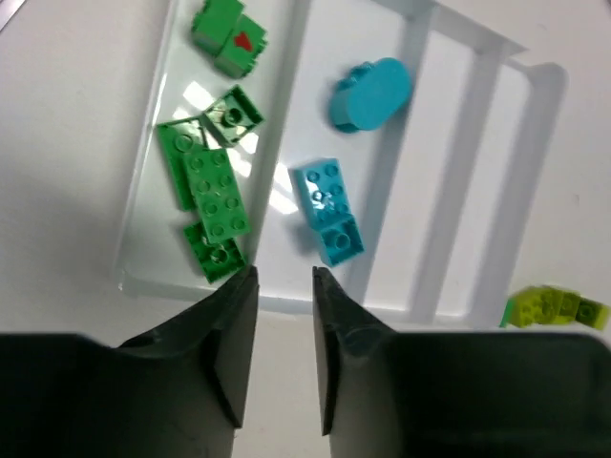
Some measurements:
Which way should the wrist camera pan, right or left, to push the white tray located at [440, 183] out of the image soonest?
Left.
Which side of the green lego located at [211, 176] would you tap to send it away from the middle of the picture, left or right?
Right.
